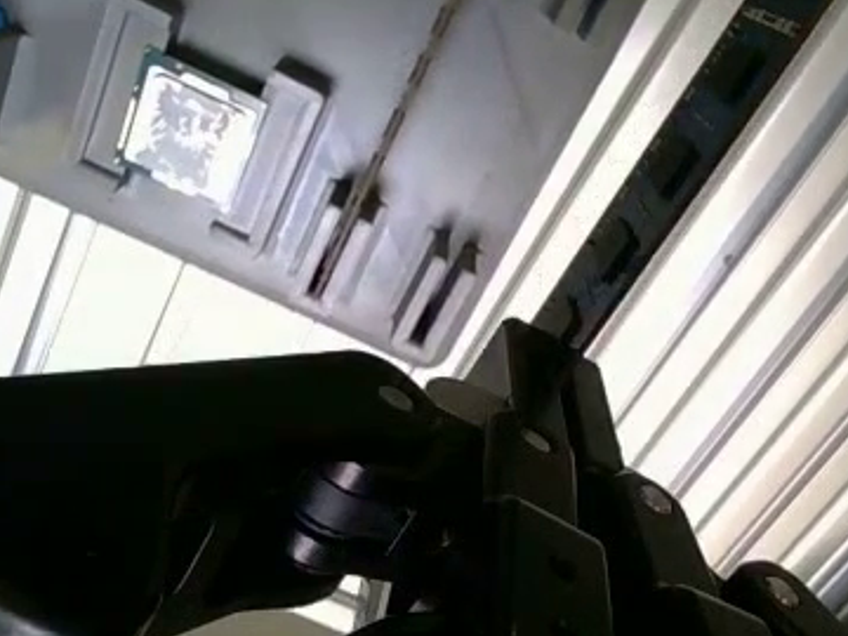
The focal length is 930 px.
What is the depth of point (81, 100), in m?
0.275
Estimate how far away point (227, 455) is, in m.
0.089
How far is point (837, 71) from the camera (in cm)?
28.8
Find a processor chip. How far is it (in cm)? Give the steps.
Location: (189, 128)
Edges: (133, 108), (248, 157)
Size in the image = sqrt((248 - 133)^2 + (157 - 108)^2) = 125 px
True size ≈ 3.6 cm
Distance = focal length * true size / size in the image = 930 * 3.6 / 125 = 26.8 cm
